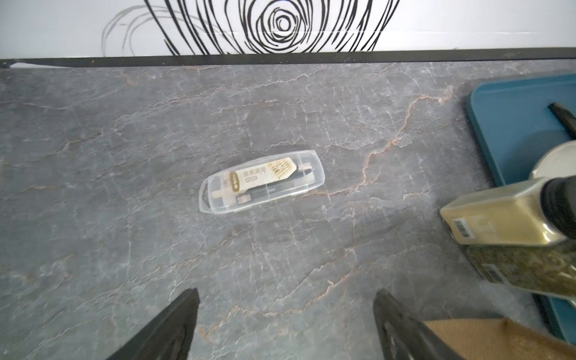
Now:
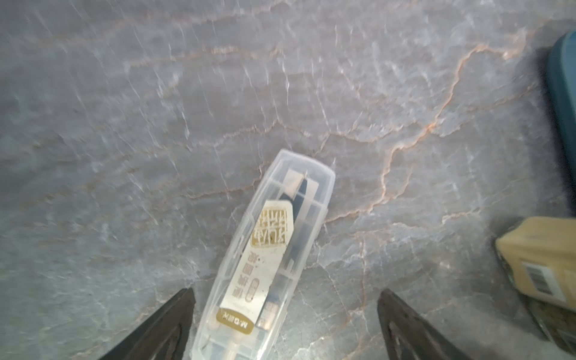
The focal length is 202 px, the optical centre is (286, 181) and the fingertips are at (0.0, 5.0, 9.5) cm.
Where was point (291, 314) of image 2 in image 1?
[308, 247]
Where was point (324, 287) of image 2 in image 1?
[328, 233]
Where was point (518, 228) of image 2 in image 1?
[452, 201]
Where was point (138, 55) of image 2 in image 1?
[226, 104]
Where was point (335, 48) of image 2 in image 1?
[333, 98]
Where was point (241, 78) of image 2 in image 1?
[281, 115]
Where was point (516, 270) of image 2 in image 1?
[451, 227]
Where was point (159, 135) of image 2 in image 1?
[236, 144]
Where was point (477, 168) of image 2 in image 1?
[425, 166]
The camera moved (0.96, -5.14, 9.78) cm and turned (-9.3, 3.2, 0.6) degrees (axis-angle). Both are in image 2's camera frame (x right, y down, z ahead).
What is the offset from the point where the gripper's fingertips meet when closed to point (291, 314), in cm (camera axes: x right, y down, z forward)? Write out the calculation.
Match in image 1: (308, 247)
Lens distortion: small
Without the rotation = (308, 247) rotated by (9.3, -3.2, -0.6) degrees = (296, 212)
Shift in y = 212 - 314 = -102 px
Pixels from centre = 212 - 181 = 31 px
Depth = (focal length * move down - pixels from centre * move ahead) / shift = (202 * (-5.14) - 31 * 9.78) / (-102) = (-1038.28 - 303.18) / (-102) = -1341.46 / (-102) = 13.2 cm
Right of the camera ~ 0.4 cm
Down from the camera ~ 8.2 cm
From the fingertips = (right, down, depth) - fingertips = (0.4, 8.2, 13.2) - (0.0, 5.0, 9.5) = (0.4, 3.2, 3.7) cm
Between the fingers? no
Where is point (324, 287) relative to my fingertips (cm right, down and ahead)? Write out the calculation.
Match in image 1: (328, 233)
Lens distortion: small
Without the rotation = (328, 233) rotated by (9.3, -3.2, -0.6) degrees = (316, 198)
Shift in y = 198 - 287 = -89 px
Pixels from centre = 198 - 181 = 17 px
Depth = (focal length * move down - pixels from centre * move ahead) / shift = (202 * (-5.14) - 17 * 9.78) / (-89) = (-1038.28 - 166.26) / (-89) = -1204.54 / (-89) = 13.5 cm
Right of the camera ~ 2.6 cm
Down from the camera ~ 6.7 cm
From the fingertips = (right, down, depth) - fingertips = (2.6, 6.7, 13.5) - (0.0, 5.0, 9.5) = (2.6, 1.7, 4.0) cm
Between the fingers? no
